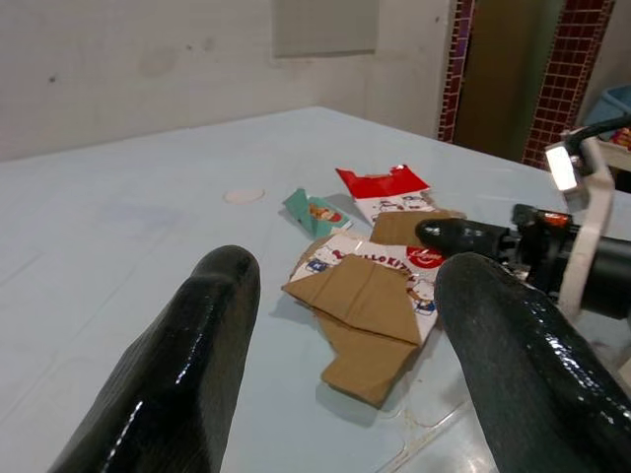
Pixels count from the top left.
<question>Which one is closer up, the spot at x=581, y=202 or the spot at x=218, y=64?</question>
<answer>spot at x=581, y=202</answer>
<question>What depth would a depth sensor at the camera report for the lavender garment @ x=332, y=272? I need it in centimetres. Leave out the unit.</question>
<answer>Can't see any lavender garment</answer>
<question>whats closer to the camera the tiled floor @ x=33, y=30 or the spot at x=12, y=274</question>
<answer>Not in view</answer>
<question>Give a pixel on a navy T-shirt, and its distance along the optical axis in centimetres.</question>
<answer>No navy T-shirt visible</answer>
